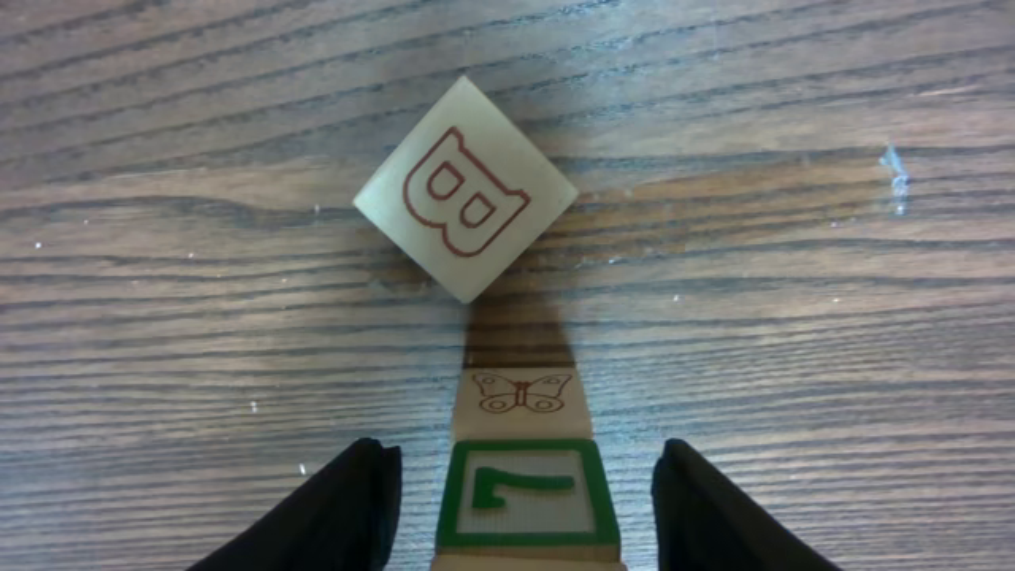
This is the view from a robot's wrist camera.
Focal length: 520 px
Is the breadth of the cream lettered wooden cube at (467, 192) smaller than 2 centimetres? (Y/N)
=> N
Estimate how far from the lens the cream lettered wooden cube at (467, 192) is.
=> About 0.092 metres from the camera.
